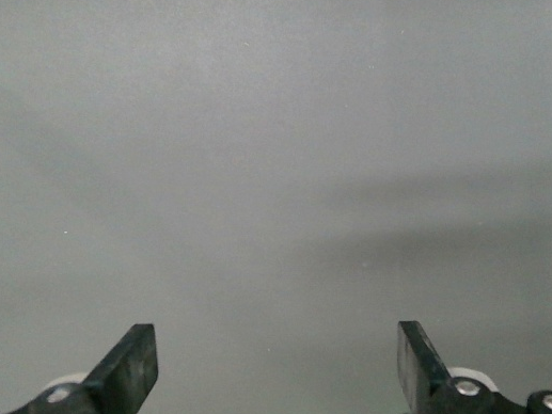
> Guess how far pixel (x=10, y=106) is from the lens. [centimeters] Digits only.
52.6
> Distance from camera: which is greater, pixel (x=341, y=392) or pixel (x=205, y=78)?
pixel (x=341, y=392)
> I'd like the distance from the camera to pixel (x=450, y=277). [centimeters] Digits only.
53.6
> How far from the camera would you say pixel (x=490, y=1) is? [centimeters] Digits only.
44.2
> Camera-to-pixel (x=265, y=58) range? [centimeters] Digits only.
48.3
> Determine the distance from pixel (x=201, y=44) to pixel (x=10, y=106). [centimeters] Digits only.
25.2
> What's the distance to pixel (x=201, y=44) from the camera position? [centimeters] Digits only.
48.6
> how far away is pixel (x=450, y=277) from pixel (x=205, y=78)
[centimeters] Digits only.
40.3
